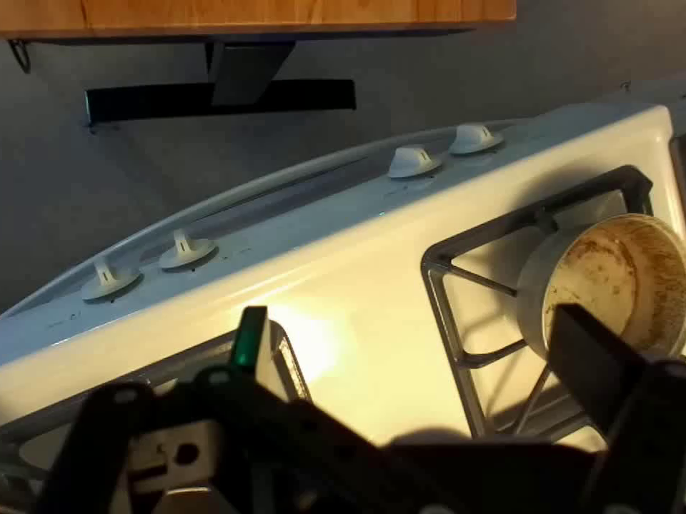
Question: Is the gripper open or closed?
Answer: The gripper is open.

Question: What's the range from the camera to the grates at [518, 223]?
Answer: 51.3 centimeters from the camera.

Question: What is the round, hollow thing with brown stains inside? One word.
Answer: Pot

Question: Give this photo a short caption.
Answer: Robot gripper over a white stove

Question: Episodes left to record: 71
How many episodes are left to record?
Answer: 71 episodes

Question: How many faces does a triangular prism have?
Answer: Five faces

